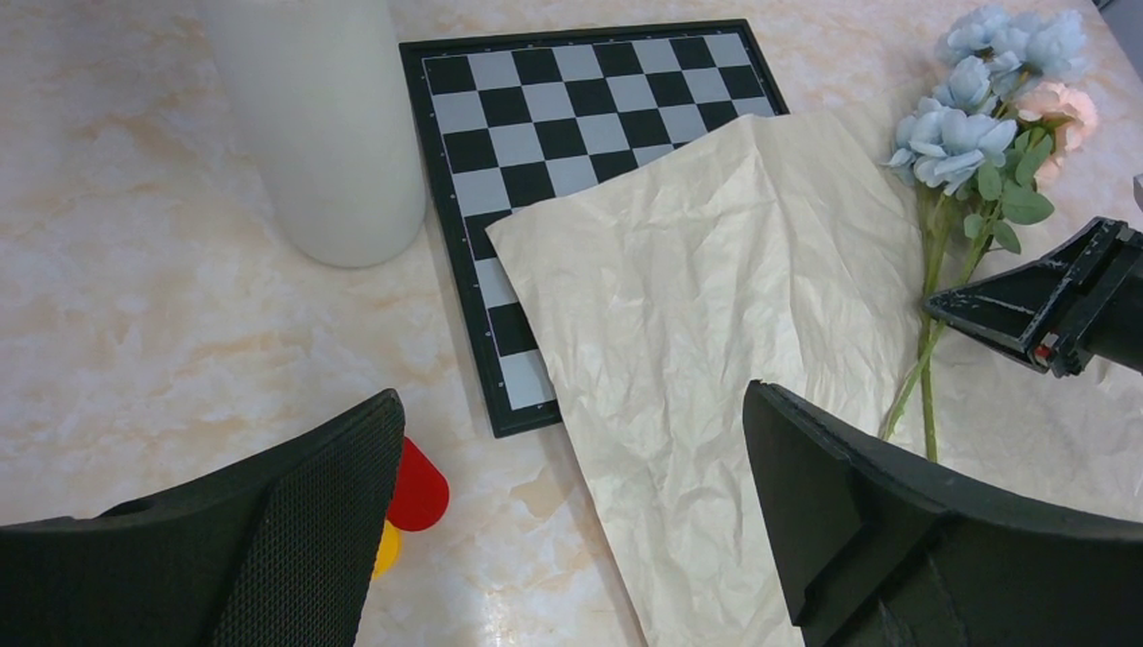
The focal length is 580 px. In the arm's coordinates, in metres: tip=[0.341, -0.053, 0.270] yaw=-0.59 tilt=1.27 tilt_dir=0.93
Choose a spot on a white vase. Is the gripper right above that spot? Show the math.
White vase: at (307, 59)
Spot straight below the gripper: (510, 500)
Offset right in the image ≈ -0.105 m
Offset up in the image ≈ 0.152 m
Image right, in the arm's axes = (cos(yaw), sin(yaw)) = (cos(-0.59), sin(-0.59)) = (0.831, -0.556)
Image up, in the arm's axes = (-sin(yaw), cos(yaw)) = (0.556, 0.831)
Move = offset right * image right + offset up * image up = -0.105 * (0.831, -0.556) + 0.152 * (0.556, 0.831) = (-0.003, 0.185) m
Goal = tip + move = (0.341, -0.053) + (-0.003, 0.185) = (0.338, 0.132) m
Distance to move = sqrt((-0.003)^2 + 0.185^2) = 0.185 m
Lined up (within 0.02 m)? 0.185 >= 0.02, so no
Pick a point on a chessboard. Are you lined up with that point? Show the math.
Chessboard: at (557, 108)
Spot straight below the gripper: (510, 500)
Offset right in the image ≈ 0.020 m
Offset up in the image ≈ 0.296 m
Image right, in the arm's axes = (cos(yaw), sin(yaw)) = (cos(-0.59), sin(-0.59)) = (0.831, -0.556)
Image up, in the arm's axes = (-sin(yaw), cos(yaw)) = (0.556, 0.831)
Move = offset right * image right + offset up * image up = 0.020 * (0.831, -0.556) + 0.296 * (0.556, 0.831) = (0.181, 0.235) m
Goal = tip + move = (0.341, -0.053) + (0.181, 0.235) = (0.522, 0.182) m
Distance to move = sqrt(0.181^2 + 0.235^2) = 0.297 m
Lined up (within 0.02 m)? 0.297 >= 0.02, so no
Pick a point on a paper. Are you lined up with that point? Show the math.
Paper: at (712, 275)
Spot straight below the gripper: (510, 500)
Offset right in the image ≈ 0.130 m
Offset up in the image ≈ 0.149 m
Image right, in the arm's axes = (cos(yaw), sin(yaw)) = (cos(-0.59), sin(-0.59)) = (0.831, -0.556)
Image up, in the arm's axes = (-sin(yaw), cos(yaw)) = (0.556, 0.831)
Move = offset right * image right + offset up * image up = 0.130 * (0.831, -0.556) + 0.149 * (0.556, 0.831) = (0.191, 0.052) m
Goal = tip + move = (0.341, -0.053) + (0.191, 0.052) = (0.532, -0.001) m
Distance to move = sqrt(0.191^2 + 0.052^2) = 0.198 m
Lined up (within 0.02 m)? 0.198 >= 0.02, so no
